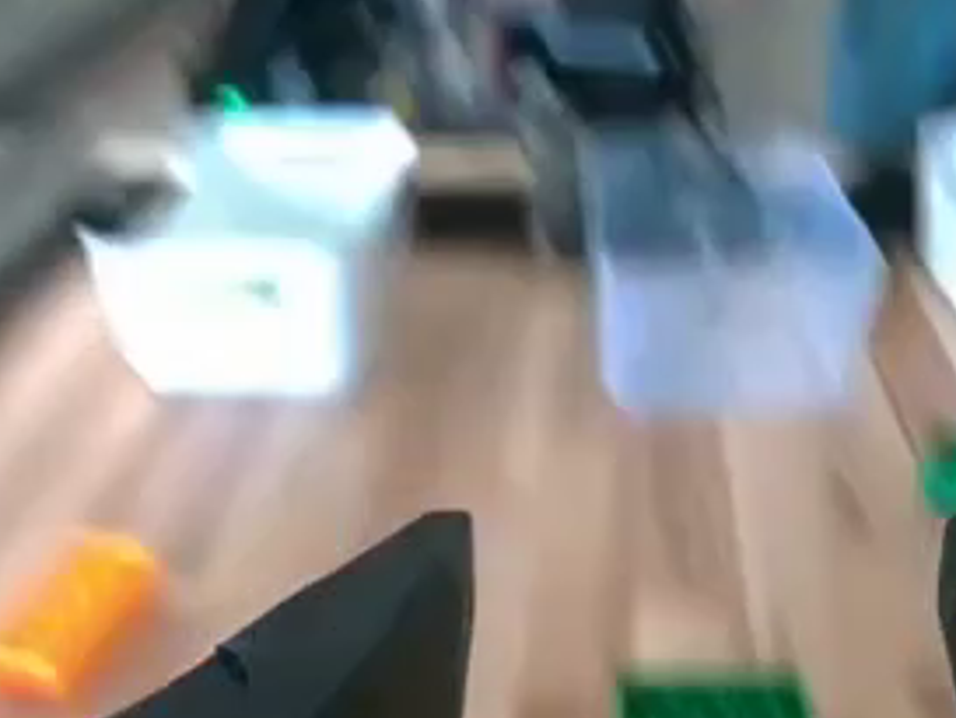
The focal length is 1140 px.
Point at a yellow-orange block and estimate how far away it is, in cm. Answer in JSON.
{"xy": [50, 642], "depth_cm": 39.8}
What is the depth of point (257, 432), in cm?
55.3
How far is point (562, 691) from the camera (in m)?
0.41
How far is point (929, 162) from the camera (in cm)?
71.3
